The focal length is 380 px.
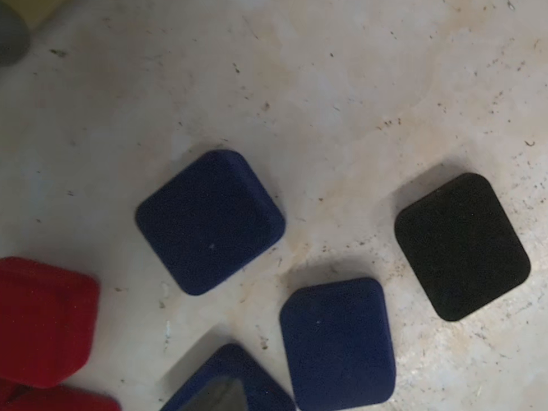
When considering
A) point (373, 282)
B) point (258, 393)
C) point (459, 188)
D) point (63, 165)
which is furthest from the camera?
point (63, 165)

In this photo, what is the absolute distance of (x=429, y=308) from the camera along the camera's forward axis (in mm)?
196

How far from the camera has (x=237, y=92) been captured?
0.21 m

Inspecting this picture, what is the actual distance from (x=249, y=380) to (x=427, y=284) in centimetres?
10.7

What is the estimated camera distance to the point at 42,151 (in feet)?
0.81

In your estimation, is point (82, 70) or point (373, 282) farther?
point (82, 70)

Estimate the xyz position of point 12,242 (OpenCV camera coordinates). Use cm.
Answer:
(-13.5, 1.7, 26.2)

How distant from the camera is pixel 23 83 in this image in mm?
244

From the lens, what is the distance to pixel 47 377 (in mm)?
243

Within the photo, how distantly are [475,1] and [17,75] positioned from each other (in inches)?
9.53

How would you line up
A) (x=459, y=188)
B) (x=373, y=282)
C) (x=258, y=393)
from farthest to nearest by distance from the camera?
1. (x=258, y=393)
2. (x=373, y=282)
3. (x=459, y=188)

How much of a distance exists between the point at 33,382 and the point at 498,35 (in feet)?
0.95

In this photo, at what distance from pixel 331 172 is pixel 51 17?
16.1 cm

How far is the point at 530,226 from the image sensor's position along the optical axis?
0.562 feet

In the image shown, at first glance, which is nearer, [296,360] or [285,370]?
[296,360]

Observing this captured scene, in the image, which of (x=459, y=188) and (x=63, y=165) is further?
(x=63, y=165)

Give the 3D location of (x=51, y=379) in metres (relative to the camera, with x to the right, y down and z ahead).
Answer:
(-0.106, 0.082, 0.243)

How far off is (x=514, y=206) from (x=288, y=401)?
159 mm

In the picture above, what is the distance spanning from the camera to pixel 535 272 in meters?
0.17

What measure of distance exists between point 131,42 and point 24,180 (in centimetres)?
9.2

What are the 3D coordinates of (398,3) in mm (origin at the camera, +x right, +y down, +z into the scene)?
(62, -96, 176)

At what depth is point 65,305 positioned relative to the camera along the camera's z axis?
0.773ft

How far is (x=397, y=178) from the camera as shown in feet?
0.62
